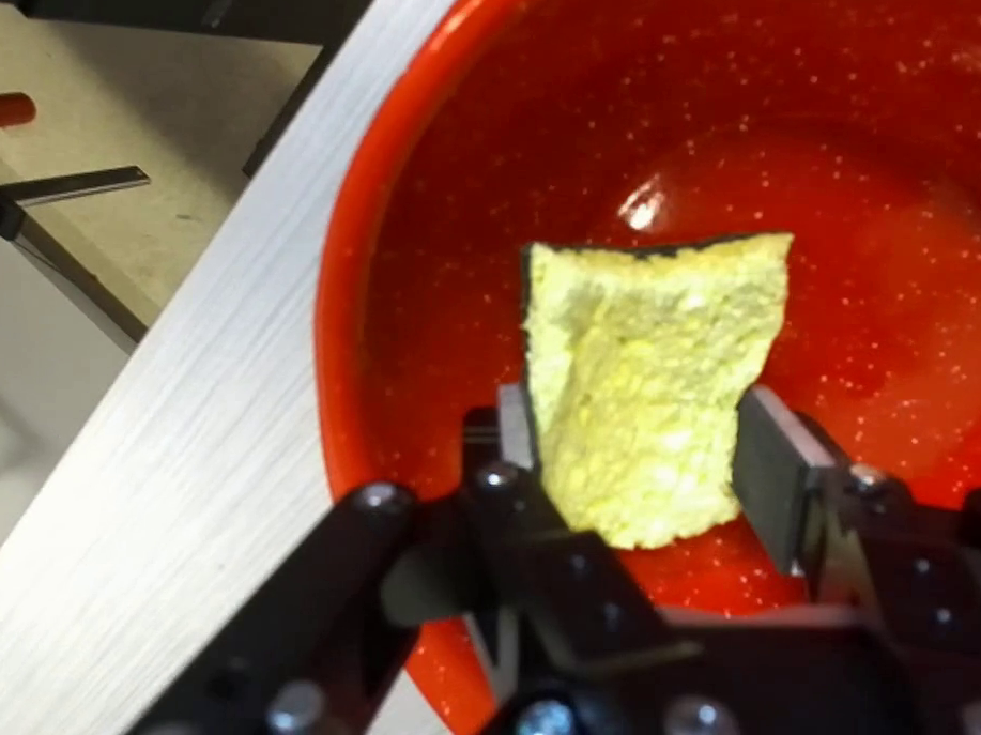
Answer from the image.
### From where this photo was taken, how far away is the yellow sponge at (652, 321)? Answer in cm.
approx. 15.4cm

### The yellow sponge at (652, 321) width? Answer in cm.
approx. 4.6cm

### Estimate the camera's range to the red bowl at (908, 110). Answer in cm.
approx. 14.8cm

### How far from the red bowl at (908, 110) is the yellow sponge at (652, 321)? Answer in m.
approx. 0.062m

